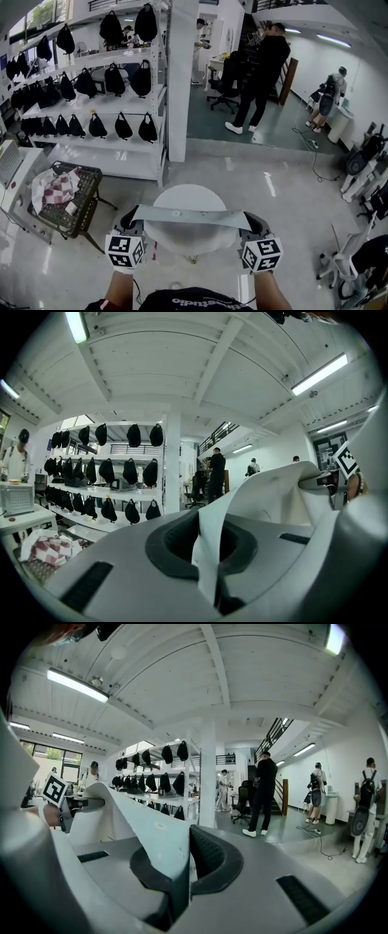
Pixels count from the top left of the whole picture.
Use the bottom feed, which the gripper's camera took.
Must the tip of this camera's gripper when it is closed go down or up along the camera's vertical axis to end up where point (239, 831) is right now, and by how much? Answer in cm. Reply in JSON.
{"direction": "down", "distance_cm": 104.7}

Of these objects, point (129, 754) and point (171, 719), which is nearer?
point (129, 754)

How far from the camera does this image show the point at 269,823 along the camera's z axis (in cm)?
187.2

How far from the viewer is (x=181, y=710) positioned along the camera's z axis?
5.604 feet

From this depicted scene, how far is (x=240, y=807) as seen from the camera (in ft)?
6.882

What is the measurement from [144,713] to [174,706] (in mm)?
735

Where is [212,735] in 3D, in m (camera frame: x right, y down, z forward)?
(0.363, -0.805, 1.519)

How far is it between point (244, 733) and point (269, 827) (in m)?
5.756

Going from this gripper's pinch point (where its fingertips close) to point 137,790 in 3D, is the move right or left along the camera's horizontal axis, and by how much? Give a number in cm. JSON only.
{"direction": "left", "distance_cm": 110.6}

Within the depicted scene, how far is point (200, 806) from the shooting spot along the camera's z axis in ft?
4.842

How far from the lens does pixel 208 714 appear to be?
1.564 m

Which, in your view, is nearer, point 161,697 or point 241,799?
point 161,697

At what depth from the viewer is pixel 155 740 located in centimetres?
551.0

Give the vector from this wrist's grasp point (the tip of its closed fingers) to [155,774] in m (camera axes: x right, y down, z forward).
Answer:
(-0.539, -0.137, 1.185)

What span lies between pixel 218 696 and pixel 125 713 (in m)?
1.848

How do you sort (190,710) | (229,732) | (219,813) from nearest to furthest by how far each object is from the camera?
(190,710) → (219,813) → (229,732)

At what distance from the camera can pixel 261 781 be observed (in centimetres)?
151.2

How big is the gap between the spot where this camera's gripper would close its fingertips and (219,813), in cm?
323.3

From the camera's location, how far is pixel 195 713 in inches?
65.42

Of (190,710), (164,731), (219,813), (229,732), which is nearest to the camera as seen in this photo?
(190,710)

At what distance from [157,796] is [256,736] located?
6655mm

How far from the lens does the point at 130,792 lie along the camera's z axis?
164.1 centimetres

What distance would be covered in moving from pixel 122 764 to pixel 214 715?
82.90 inches

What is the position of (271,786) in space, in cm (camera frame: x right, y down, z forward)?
(147.1, 11.9, 139.5)

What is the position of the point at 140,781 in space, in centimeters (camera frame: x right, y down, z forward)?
(-83.9, 1.5, 135.7)

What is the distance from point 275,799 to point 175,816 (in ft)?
13.087

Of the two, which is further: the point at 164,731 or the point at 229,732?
the point at 229,732
